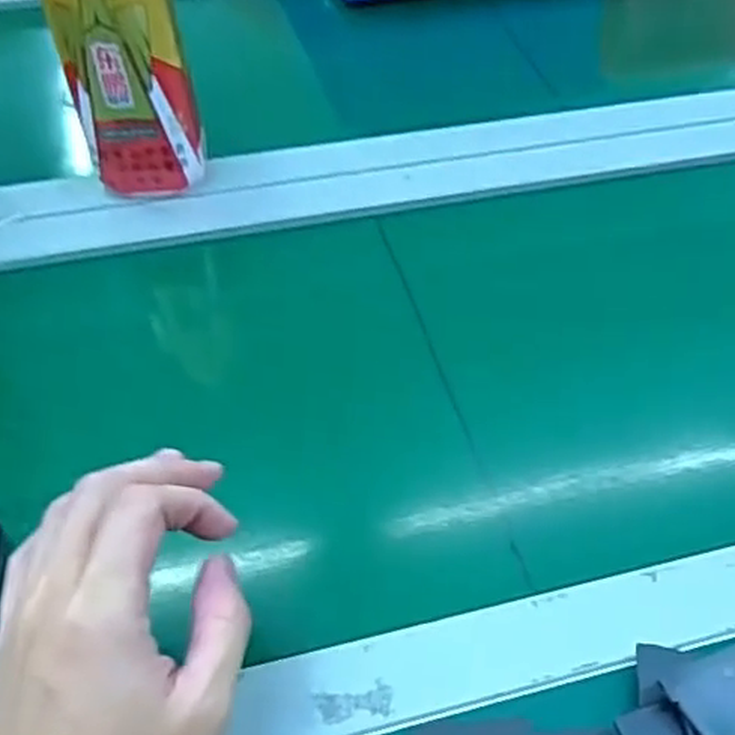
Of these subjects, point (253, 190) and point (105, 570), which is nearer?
point (105, 570)

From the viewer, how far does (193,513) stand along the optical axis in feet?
1.008

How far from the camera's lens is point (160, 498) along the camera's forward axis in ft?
0.970

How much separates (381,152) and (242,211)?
10.2cm

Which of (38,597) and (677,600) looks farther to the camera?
(677,600)

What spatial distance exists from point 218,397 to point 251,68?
344mm

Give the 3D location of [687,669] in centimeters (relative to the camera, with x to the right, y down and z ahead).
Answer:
(12.0, 11.4, 31.0)

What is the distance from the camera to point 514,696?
1.050 feet

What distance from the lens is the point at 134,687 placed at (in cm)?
26.3

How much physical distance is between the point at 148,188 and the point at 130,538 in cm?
35.6

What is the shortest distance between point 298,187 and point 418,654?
35.4 cm

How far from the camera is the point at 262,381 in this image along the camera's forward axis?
70.7cm

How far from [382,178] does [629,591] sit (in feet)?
1.171

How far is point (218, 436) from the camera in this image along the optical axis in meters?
0.710

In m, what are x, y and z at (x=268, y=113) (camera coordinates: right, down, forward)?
(-0.088, -0.232, 0.898)

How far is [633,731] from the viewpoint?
292 mm

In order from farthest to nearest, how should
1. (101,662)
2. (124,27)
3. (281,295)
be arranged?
(281,295) > (124,27) > (101,662)

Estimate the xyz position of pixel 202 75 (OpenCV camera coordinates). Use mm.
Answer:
(-142, -254, 871)

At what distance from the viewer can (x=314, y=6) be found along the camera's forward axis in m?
0.875

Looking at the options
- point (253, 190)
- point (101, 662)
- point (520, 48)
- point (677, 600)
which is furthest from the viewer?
point (520, 48)

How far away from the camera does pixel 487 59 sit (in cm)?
90.5

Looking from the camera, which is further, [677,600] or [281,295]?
[281,295]

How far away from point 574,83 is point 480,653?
71.5 cm
